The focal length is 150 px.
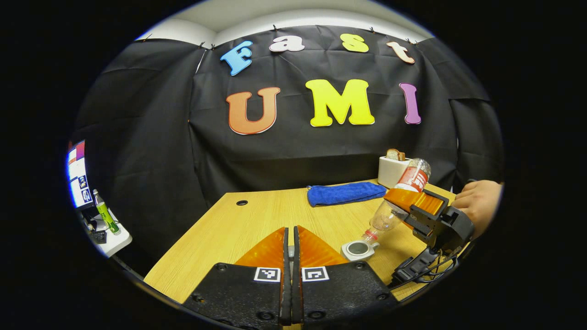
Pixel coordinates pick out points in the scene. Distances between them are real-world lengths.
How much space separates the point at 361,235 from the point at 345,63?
93.9 cm

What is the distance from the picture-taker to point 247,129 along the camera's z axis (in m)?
0.712

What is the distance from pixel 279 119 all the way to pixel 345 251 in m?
0.680

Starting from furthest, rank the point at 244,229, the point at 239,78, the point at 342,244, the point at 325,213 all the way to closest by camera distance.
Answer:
the point at 239,78
the point at 325,213
the point at 244,229
the point at 342,244

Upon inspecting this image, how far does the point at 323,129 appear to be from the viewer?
0.691 m

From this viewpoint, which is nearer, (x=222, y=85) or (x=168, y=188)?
(x=168, y=188)

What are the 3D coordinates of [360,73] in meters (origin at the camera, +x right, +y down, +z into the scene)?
(0.393, -0.606, 0.592)

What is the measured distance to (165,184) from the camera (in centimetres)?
53.8

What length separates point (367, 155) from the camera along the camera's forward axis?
68.5 cm

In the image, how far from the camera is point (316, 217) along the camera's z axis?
1.534 ft

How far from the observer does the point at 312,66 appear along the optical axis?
2.055ft

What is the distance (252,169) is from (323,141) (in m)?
0.394

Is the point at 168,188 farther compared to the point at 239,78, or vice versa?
the point at 239,78

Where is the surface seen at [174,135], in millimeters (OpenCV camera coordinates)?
(-626, -194, 587)

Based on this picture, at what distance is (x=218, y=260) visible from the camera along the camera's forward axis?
250 mm

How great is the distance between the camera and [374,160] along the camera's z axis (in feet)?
2.268

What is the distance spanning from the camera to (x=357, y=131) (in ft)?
2.192

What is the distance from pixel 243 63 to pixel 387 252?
1.189 metres

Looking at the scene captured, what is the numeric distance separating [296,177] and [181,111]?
79.8 cm

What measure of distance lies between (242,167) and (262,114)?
1.086ft

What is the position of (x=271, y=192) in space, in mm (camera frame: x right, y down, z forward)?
(-98, 142, 730)

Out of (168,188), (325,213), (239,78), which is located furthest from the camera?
(239,78)

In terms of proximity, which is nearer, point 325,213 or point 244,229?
point 244,229
